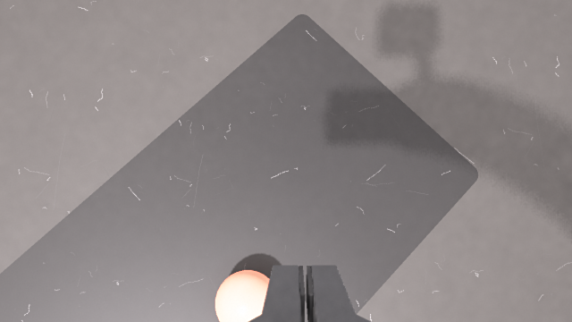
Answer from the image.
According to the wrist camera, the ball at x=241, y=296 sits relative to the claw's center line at 13.3 centimetres down.
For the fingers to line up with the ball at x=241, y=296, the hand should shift 4.3 centimetres to the left.
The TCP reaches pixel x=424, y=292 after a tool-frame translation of 13.1 centimetres to the right, 16.3 centimetres down and 26.6 centimetres forward.
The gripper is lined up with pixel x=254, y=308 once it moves 3.3 centimetres to the left and 14.2 centimetres down.
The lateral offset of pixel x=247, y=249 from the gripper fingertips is 4.5 centimetres to the left.
